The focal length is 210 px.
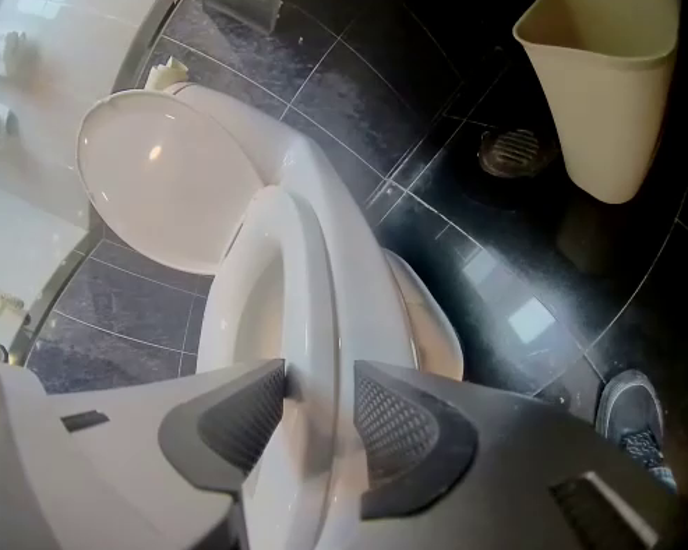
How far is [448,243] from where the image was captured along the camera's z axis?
48.8 cm

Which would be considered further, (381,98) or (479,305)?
(381,98)

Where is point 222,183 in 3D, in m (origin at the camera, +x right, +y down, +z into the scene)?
(-0.216, -0.162, 0.318)

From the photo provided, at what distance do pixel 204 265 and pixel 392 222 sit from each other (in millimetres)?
542

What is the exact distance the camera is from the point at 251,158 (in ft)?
1.000

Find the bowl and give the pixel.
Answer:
[431, 317]

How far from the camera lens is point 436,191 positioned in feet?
1.807

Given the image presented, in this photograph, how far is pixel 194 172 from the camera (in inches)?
11.71

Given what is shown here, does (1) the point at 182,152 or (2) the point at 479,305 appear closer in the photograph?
(1) the point at 182,152

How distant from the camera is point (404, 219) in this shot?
61.4 centimetres

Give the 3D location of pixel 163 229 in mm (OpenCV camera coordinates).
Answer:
(-382, -91, 349)

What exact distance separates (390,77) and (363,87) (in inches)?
3.57

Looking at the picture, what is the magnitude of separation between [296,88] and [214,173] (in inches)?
13.92

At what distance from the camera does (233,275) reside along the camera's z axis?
1.096 ft

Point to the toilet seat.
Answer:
(304,282)

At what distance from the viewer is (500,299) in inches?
14.48

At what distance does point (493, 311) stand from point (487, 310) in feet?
0.038

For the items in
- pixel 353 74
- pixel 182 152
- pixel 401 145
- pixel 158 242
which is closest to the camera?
pixel 182 152

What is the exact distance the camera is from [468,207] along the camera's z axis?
1.532 ft

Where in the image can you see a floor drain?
(517,152)
